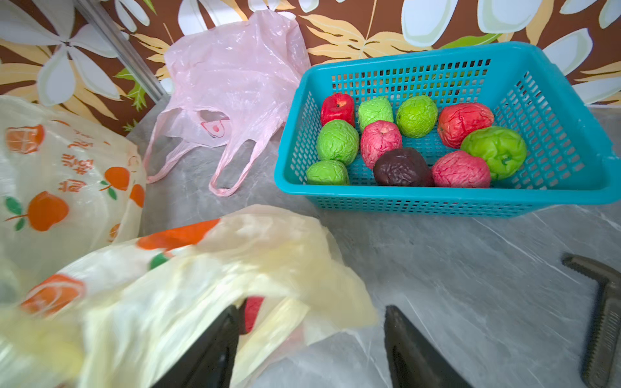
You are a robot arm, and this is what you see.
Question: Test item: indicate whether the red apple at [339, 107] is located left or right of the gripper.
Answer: That's right.

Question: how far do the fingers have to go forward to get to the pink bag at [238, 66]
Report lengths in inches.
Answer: Estimated 16.3 in.

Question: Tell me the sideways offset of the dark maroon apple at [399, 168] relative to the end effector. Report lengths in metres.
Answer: 0.122 m right, roughly.

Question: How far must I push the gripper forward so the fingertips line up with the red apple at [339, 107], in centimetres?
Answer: Still 34.5 cm.

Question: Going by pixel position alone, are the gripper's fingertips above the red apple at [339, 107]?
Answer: No.

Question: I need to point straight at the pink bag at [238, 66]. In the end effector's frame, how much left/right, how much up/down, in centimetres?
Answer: Go 14.0 cm left and 10.4 cm up.

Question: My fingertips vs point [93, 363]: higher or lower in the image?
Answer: In the image, the fingertips appear higher than point [93, 363].

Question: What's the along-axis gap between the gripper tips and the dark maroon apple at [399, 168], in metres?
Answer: 0.218 m more.

